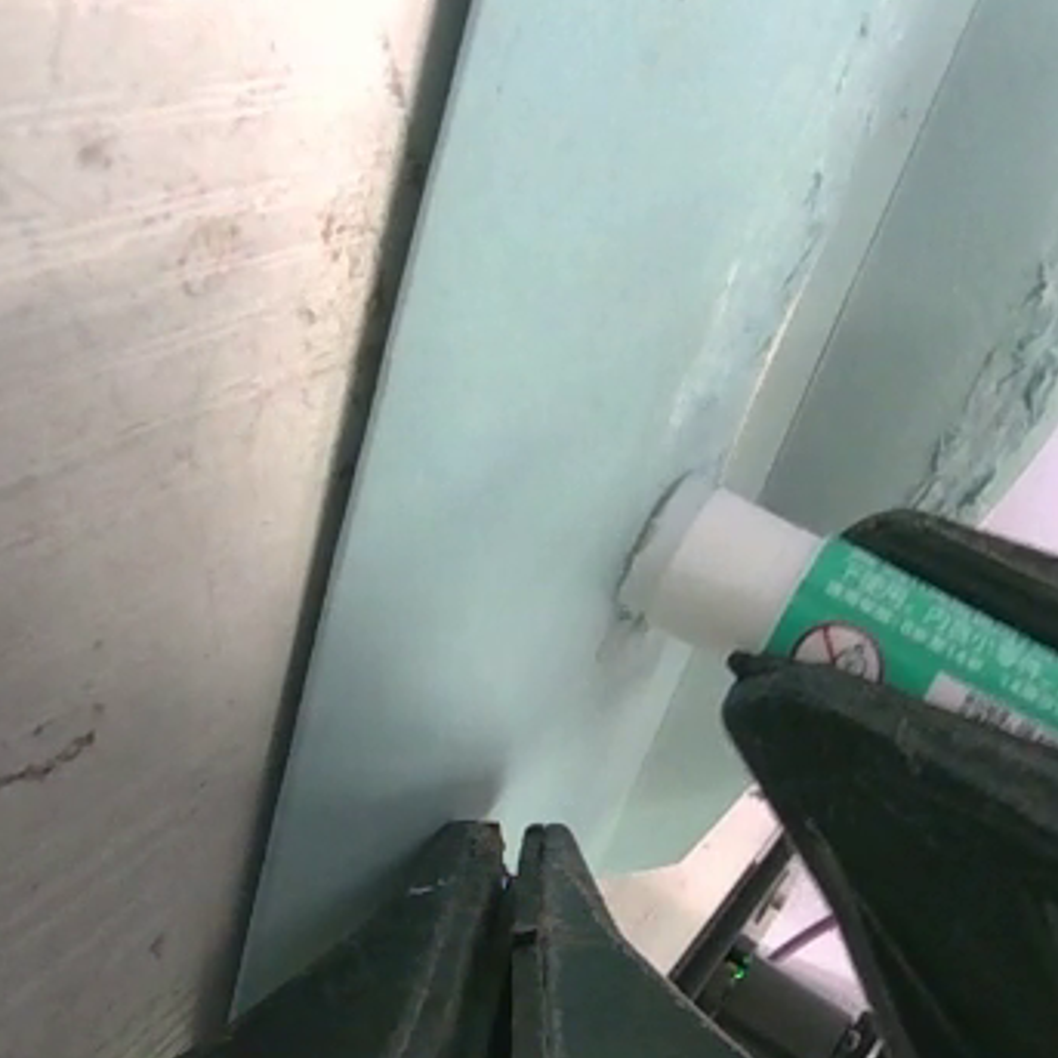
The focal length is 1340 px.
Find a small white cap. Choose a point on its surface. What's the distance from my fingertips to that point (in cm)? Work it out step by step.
Where the fingertips would meet: pixel (504, 849), depth ≈ 14.9 cm
Small white cap: pixel (726, 556), depth ≈ 14.7 cm
Ahead = object depth - fingertip depth = 14.7 - 14.9 = -0.2 cm
Right of the fingertips ≈ 2.4 cm
Down from the fingertips ≈ -3.2 cm
Distance = √(ahead² + right² + down²) = √((-0.2)² + 2.4² + (-3.2)²) = 4.0 cm
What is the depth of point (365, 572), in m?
0.10
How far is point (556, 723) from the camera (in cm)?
16.0
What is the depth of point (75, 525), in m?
0.07
